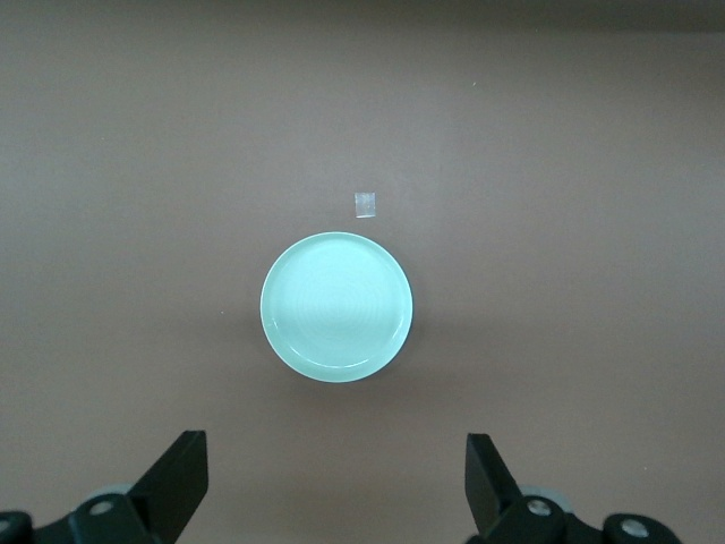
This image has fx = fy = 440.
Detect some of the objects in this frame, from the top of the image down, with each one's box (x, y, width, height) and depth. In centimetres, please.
- clear plastic tape piece: [355, 193, 21, 25]; 54.1 cm
- light turquoise plate: [261, 232, 151, 150]; 55.0 cm

